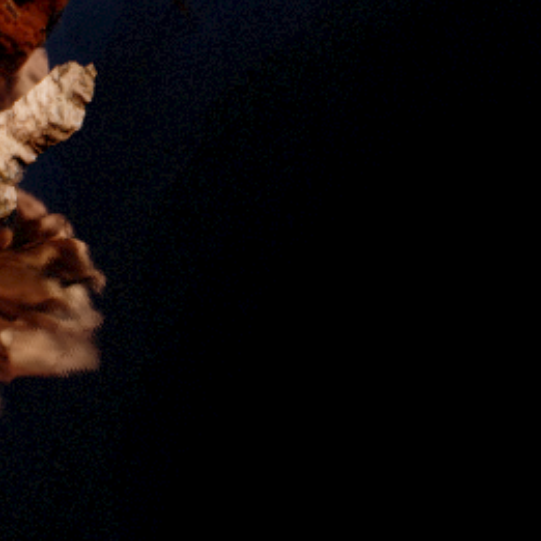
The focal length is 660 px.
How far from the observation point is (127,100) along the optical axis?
536 inches

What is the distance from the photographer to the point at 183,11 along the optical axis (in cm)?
1381

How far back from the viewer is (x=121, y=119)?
530 inches

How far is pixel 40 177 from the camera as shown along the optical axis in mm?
14261

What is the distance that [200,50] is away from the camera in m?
12.9

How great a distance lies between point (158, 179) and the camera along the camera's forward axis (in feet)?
39.5

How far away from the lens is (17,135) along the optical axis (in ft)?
48.3

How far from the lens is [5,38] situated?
18293mm
